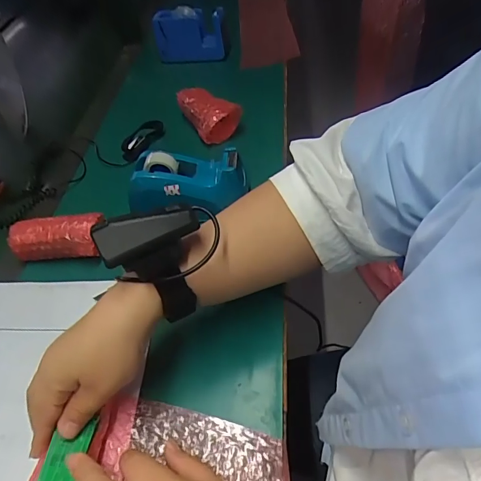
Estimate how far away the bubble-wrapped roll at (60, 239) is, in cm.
45.7
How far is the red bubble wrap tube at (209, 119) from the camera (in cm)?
59.7
